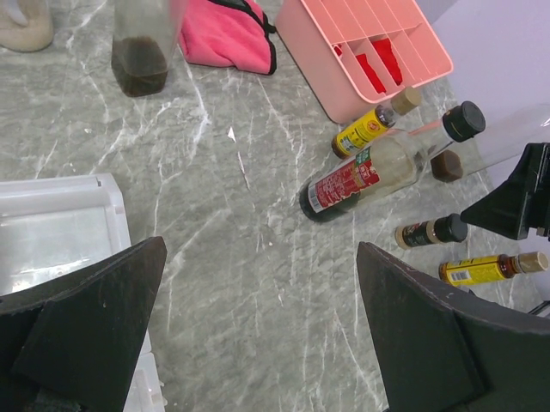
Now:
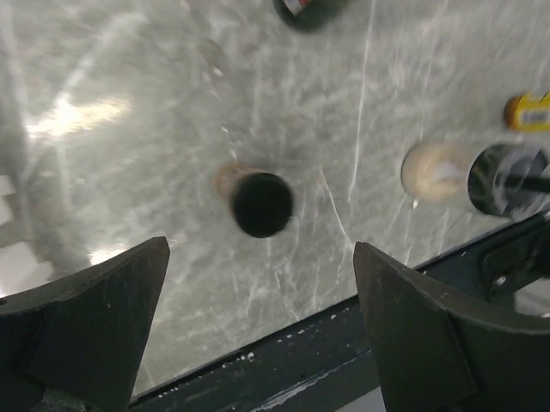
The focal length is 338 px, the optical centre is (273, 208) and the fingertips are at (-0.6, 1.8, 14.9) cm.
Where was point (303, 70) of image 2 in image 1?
[319, 245]
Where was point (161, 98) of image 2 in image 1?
[236, 258]
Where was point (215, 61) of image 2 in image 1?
[269, 237]
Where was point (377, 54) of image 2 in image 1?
[360, 237]
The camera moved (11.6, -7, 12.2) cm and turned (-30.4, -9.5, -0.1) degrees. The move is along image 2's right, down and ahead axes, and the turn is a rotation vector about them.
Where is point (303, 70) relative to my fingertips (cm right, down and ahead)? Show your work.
Match in image 1: (319, 245)
Lens distortion: small
With the camera's turn undone = (319, 245) rotated by (30.4, 9.5, 0.1) degrees = (387, 54)
Parallax in x = 387 − 303 = 84 px
Pixels from centre = 387 − 273 = 114 px
Depth = (focal length × move right − pixels from centre × move ahead) / parallax = (338 × 11.6 − 114 × 12.2) / 84 = (3920.8 − 1390.8) / 84 = 2530 / 84 = 30.1 cm
Right of the camera = (x − centre x) × depth / focal length = (303 − 273) × 30.1 / 338 = 2.7 cm
Down from the camera = (y − centre y) × depth / focal length = (70 − 208) × 30.1 / 338 = -12.3 cm
Offset = (right, down, depth) − fingertips = (2.7, -12.3, 30.1) − (-0.6, 1.8, 14.9) = (3.3, -14.1, 15.2) cm
Would the fingertips close on that exact spot? no
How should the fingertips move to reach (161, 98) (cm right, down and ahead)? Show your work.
Match in image 1: (236, 258)
Lens distortion: small
With the camera's turn undone = (236, 258) rotated by (30.4, 9.5, 0.1) degrees = (293, 71)
Parallax in x = 293 − 161 = 132 px
Pixels from centre = 293 − 273 = 20 px
Depth = (focal length × move right − pixels from centre × move ahead) / parallax = (338 × 11.6 − 20 × 12.2) / 132 = (3920.8 − 244) / 132 = 3676.8 / 132 = 27.9 cm
Right of the camera = (x − centre x) × depth / focal length = (161 − 273) × 27.9 / 338 = -9.2 cm
Down from the camera = (y − centre y) × depth / focal length = (98 − 208) × 27.9 / 338 = -9.1 cm
Offset = (right, down, depth) − fingertips = (-9.2, -9.1, 27.9) − (-0.6, 1.8, 14.9) = (-8.6, -10.9, 13.0) cm
Would the fingertips close on that exact spot? no
